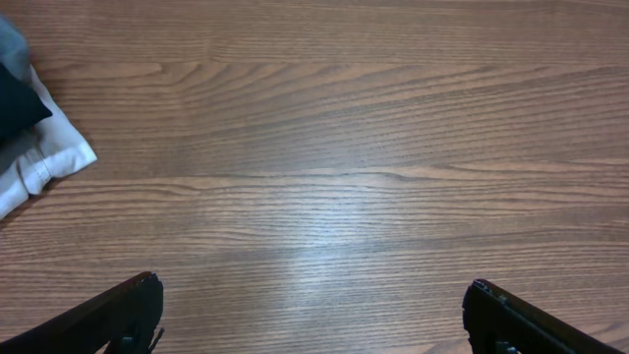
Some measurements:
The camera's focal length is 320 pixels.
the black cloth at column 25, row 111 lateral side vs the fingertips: left
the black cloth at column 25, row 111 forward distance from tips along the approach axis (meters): 0.14
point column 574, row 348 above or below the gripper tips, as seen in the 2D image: below
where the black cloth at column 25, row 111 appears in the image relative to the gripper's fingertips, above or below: above
